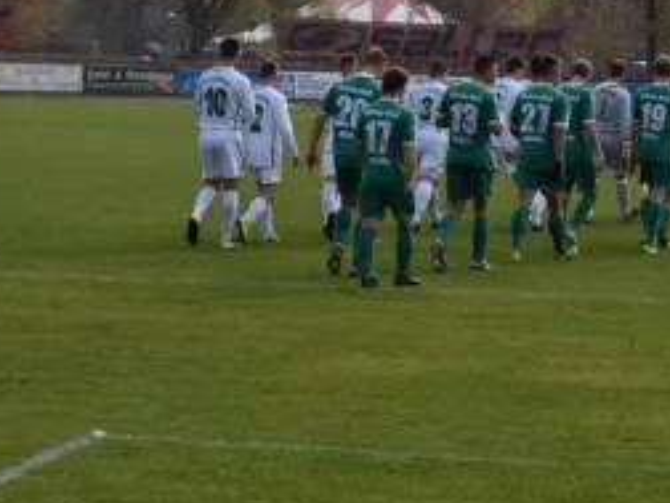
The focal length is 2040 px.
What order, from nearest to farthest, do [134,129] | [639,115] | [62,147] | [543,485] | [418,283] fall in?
1. [543,485]
2. [418,283]
3. [639,115]
4. [62,147]
5. [134,129]

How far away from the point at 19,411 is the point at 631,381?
387cm

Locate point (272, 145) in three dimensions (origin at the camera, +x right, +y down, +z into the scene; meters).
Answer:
(-0.67, -1.14, 21.77)

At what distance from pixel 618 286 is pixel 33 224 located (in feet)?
24.8

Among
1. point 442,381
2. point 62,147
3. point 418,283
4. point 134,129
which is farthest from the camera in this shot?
point 134,129

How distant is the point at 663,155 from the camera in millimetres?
22133

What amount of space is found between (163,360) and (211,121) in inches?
311

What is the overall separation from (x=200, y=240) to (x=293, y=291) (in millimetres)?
4668

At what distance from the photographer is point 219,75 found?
816 inches

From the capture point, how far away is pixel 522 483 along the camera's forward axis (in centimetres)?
954

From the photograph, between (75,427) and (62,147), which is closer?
(75,427)

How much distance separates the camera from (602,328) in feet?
49.9

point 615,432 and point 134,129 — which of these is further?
point 134,129

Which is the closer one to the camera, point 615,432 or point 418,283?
point 615,432

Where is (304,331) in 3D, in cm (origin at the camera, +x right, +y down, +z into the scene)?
(-22, 57, 1458)

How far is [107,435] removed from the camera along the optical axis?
34.4 ft

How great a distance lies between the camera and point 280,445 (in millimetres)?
10305

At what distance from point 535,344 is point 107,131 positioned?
33632mm

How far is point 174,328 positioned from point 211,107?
652 cm

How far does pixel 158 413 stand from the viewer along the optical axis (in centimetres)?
1110

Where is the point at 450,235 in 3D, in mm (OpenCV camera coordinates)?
(1187, -164, 20919)

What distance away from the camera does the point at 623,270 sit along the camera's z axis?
19.8 metres

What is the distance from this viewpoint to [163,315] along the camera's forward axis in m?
15.3
